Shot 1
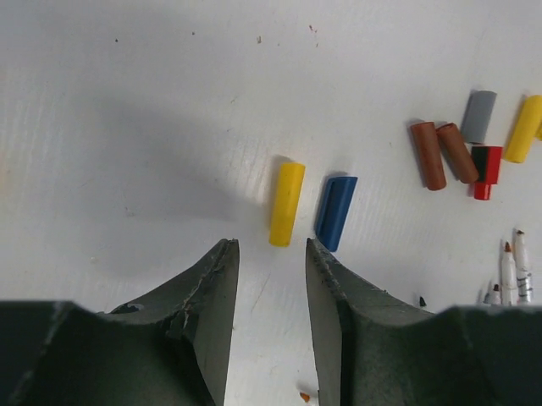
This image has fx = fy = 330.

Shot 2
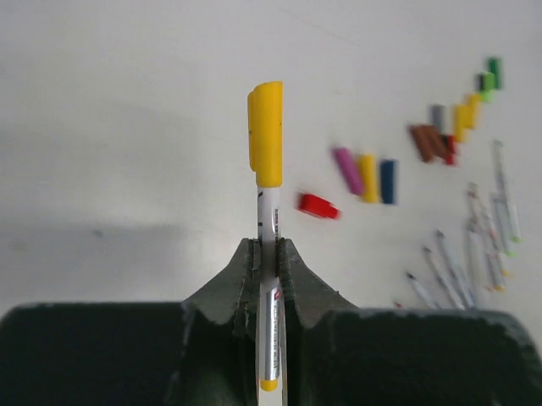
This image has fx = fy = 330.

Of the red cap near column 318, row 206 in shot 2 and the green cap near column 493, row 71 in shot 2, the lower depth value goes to the red cap.
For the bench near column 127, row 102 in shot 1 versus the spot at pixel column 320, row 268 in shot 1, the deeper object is the bench near column 127, row 102 in shot 1.
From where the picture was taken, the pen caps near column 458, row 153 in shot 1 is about 19.2 centimetres away.
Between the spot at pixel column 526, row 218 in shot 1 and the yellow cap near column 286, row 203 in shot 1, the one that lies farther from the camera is the spot at pixel column 526, row 218 in shot 1.
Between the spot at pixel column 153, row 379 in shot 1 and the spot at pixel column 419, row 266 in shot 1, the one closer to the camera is the spot at pixel column 153, row 379 in shot 1.
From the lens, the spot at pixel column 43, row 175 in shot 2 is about 16.6 centimetres away.
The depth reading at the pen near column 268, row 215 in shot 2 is 13.8 centimetres.
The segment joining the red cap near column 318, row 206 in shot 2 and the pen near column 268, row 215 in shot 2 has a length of 11.5 centimetres.
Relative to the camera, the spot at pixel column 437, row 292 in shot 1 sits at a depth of 22.4 centimetres.
